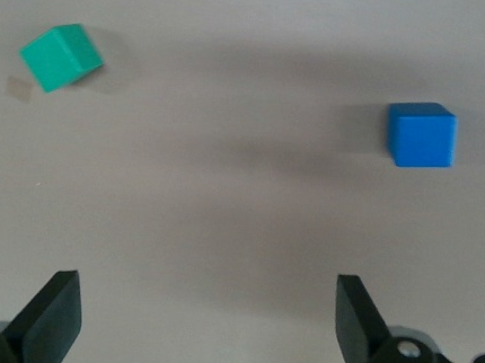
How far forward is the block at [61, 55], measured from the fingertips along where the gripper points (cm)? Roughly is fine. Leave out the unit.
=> 27
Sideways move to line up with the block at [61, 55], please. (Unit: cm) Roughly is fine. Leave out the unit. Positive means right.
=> -16
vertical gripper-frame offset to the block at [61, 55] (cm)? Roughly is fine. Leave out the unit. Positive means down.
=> -10
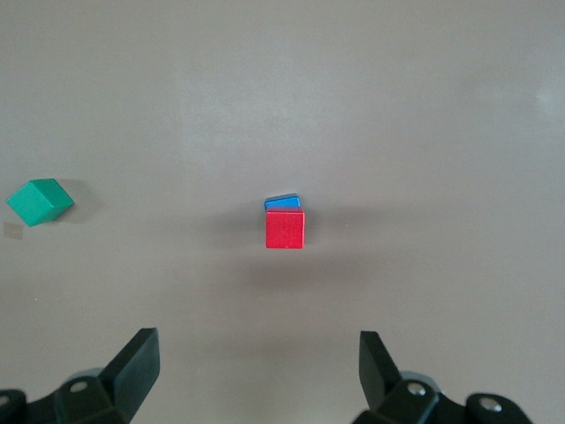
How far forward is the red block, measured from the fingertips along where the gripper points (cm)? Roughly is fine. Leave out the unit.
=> 28
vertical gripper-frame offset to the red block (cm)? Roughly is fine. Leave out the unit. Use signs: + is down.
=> -2
